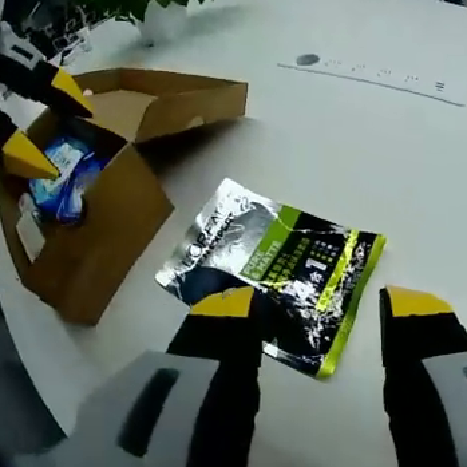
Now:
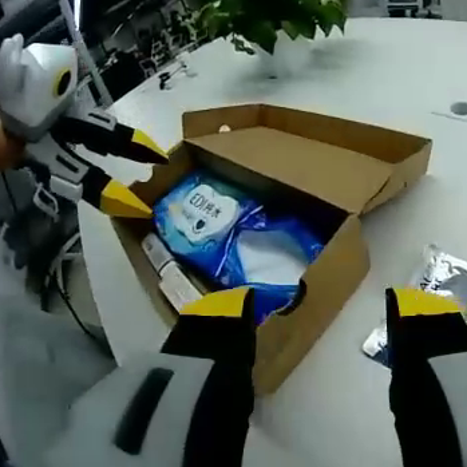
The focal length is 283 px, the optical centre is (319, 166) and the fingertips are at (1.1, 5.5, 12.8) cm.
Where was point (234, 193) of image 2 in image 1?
[81, 146]
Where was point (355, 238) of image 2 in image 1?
[136, 166]
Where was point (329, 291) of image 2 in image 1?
[123, 217]
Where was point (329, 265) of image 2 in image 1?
[112, 189]
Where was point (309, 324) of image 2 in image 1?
[109, 253]
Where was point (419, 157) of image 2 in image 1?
[214, 94]
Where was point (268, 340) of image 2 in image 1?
[47, 257]
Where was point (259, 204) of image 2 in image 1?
[91, 151]
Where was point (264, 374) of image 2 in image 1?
[64, 298]
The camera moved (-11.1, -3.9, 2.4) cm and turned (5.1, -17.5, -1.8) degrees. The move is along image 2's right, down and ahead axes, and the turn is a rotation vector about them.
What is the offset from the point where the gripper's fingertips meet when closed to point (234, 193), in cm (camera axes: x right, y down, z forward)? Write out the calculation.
Same point in image 1: (81, 146)
Lens distortion: too large to triangulate
Estimated depth ~ 33.0 cm
Right of the camera ~ -10.2 cm
Down from the camera ~ 3.2 cm
Offset = (right, down, depth) - fingertips = (-10.2, 3.2, 33.0) - (1.1, 5.5, 12.8) = (-11.3, -2.3, 20.2) cm
If I closed now, would that point be between the fingertips? no
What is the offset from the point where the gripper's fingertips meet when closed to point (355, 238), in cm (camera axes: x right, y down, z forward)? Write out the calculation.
Same point in image 1: (136, 166)
Lens distortion: too large to triangulate
Estimated depth ~ 20.6 cm
Right of the camera ~ 2.7 cm
Down from the camera ~ 5.4 cm
Offset = (right, down, depth) - fingertips = (2.7, 5.4, 20.6) - (1.1, 5.5, 12.8) = (1.6, -0.1, 7.8) cm
If I closed now, would that point be between the fingertips? no
